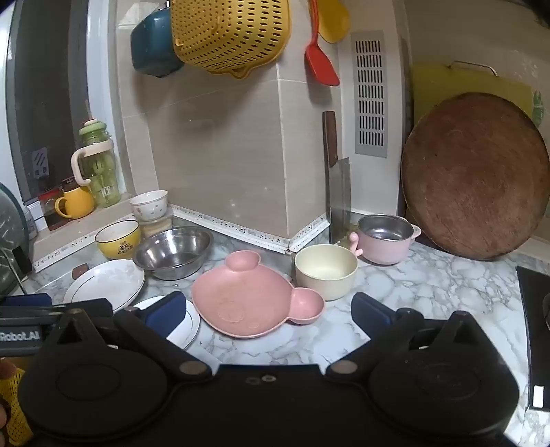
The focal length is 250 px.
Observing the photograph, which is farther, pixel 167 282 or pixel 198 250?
pixel 198 250

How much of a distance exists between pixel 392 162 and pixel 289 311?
15.84 inches

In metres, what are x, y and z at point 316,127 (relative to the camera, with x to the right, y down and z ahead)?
(0.093, -0.210, 0.474)

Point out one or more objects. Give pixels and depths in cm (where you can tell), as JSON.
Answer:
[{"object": "round board", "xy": [475, 175], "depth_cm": 40.4}, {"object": "cream bowl", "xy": [325, 275]}, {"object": "pink bear-shaped plate", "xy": [250, 297], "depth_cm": 45.7}]

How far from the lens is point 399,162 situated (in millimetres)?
515

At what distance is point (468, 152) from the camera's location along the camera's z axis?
1.293 ft

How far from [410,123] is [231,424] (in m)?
0.648

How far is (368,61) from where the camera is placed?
0.449 metres

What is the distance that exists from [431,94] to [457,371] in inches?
25.47

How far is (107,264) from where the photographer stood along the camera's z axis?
20.83 inches

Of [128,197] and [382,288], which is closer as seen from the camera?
[382,288]

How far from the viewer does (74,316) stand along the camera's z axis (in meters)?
0.070

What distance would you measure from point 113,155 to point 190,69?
35.3 cm

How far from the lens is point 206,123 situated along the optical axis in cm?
49.7

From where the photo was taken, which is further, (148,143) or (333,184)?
(148,143)

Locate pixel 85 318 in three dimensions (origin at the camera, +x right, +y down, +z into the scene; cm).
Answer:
(-6.5, 3.0, 7.0)

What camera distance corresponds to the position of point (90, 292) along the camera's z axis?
0.484 metres

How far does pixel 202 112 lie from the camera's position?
49.1 cm
